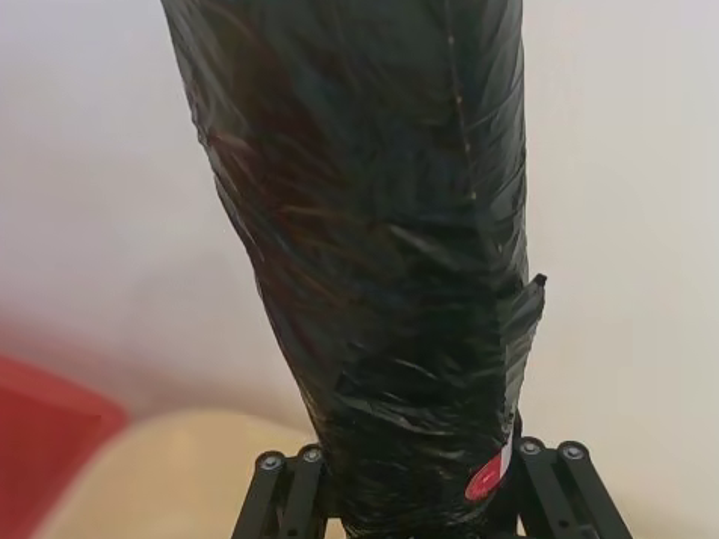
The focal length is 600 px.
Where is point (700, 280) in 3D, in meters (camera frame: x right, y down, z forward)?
(0.131, 0.004, 0.221)

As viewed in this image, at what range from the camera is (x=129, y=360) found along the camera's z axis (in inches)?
12.01

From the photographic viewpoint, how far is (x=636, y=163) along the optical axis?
0.20 metres

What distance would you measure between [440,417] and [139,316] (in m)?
0.23

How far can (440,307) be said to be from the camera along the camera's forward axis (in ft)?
0.28

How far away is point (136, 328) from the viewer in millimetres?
294

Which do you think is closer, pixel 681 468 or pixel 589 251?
pixel 589 251

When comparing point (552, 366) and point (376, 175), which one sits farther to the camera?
point (552, 366)

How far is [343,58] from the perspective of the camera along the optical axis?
0.215 ft

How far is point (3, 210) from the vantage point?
0.897 feet

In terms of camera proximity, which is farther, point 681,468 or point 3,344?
point 3,344

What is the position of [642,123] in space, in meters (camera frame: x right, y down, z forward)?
(0.095, -0.049, 0.196)

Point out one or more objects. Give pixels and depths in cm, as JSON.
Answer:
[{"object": "garbage bag", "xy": [367, 219], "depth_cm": 7.8}]

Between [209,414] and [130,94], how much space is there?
0.448 ft

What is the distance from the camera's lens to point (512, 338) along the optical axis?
94 millimetres

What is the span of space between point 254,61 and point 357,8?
0.01m

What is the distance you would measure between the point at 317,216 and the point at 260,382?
23.0 cm

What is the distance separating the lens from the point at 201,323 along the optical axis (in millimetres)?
284
